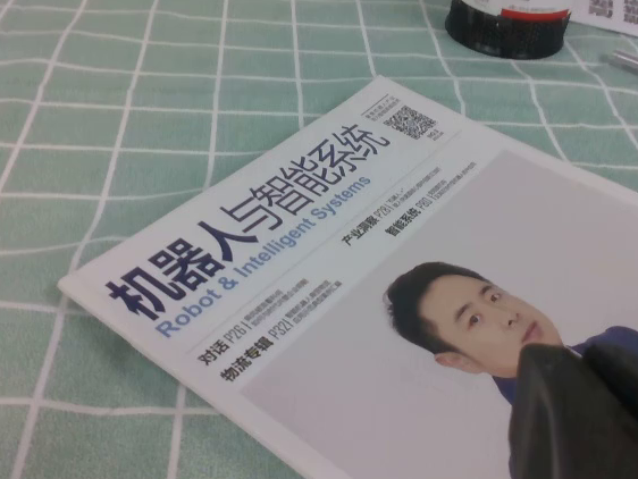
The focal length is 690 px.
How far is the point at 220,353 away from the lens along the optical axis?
0.247 metres

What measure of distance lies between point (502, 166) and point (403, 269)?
96 millimetres

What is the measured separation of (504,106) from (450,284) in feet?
0.592

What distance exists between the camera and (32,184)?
331 millimetres

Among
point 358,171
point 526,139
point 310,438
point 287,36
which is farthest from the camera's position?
point 287,36

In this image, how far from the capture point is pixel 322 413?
232 millimetres

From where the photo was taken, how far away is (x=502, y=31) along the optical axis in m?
0.461

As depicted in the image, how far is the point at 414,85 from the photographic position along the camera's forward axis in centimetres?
43.2

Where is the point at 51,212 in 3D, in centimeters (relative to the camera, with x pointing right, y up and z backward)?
(-12.1, 1.2, -31.5)

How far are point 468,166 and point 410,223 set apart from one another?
0.057 metres

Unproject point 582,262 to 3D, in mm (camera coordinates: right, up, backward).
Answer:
(112, -10, -295)

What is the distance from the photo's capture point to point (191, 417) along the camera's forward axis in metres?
0.237

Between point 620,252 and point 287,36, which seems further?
point 287,36

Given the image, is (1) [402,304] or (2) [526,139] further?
(2) [526,139]

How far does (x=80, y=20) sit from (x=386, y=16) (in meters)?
0.214

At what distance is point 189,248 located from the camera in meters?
0.285

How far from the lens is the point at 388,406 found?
0.773 feet

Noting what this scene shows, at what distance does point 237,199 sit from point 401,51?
0.695ft

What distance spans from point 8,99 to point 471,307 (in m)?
0.280

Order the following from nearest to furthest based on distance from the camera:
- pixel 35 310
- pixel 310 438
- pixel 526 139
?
pixel 310 438
pixel 35 310
pixel 526 139

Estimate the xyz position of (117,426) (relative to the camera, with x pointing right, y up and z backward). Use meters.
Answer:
(-0.068, -0.063, -0.233)

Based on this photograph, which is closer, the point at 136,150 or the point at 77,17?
the point at 136,150

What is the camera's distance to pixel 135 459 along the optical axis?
8.84 inches
